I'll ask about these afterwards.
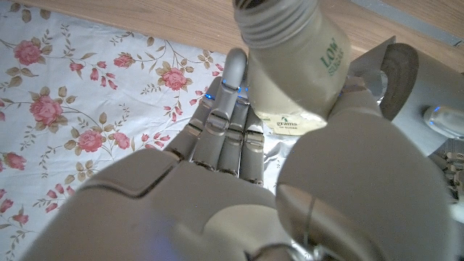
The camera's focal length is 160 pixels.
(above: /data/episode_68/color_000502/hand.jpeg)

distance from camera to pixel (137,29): 37.9 centimetres
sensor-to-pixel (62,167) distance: 35.7 centimetres
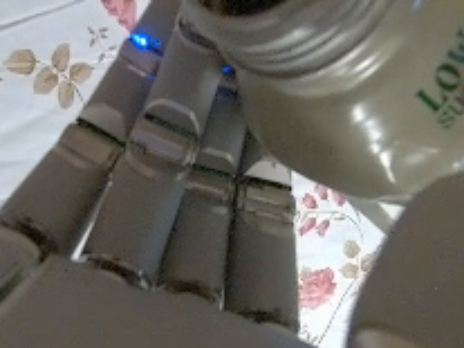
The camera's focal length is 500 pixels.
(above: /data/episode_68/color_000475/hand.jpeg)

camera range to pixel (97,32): 41.8 centimetres
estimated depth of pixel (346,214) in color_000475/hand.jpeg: 56.8 centimetres
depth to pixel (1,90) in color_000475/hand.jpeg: 40.1 centimetres
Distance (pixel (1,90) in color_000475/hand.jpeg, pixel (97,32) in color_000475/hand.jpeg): 9.2 centimetres
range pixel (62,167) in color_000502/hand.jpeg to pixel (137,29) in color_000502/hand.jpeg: 33.3 centimetres
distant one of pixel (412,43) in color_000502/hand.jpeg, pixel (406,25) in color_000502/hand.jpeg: pixel (412,43) in color_000502/hand.jpeg
